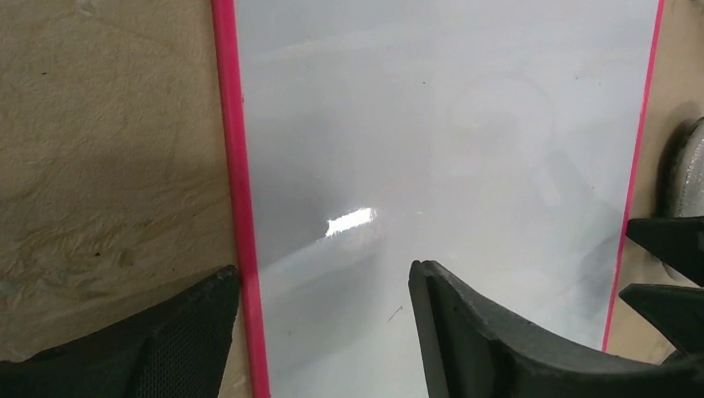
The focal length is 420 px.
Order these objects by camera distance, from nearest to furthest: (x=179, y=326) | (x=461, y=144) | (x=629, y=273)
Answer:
(x=179, y=326), (x=461, y=144), (x=629, y=273)

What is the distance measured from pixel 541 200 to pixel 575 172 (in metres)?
0.037

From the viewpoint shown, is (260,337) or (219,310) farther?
(260,337)

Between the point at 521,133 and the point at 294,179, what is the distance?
0.134m

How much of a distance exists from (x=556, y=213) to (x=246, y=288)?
0.201 meters

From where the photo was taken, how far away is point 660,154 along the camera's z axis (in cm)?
33.9

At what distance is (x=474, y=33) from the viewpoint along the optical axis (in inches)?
7.54

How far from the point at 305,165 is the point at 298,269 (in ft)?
0.132

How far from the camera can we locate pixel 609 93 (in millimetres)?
271

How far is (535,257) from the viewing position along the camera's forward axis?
0.261 meters

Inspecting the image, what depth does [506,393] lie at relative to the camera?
0.065m

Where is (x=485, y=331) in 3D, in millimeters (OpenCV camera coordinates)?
(27, 27, 86)

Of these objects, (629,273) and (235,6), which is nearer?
(235,6)

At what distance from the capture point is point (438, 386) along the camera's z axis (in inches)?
4.32

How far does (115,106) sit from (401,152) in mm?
107

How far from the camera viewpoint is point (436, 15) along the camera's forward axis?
0.177 metres

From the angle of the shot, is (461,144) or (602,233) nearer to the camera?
(461,144)

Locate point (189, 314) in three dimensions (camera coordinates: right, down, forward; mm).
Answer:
(-37, 27, 98)

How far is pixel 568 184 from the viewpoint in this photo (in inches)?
10.39

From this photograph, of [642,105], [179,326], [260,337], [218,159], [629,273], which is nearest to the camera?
[179,326]

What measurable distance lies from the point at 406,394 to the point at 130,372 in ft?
0.579

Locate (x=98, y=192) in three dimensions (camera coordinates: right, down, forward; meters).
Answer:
(-0.072, -0.002, 0.120)

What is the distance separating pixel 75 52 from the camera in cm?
11.1
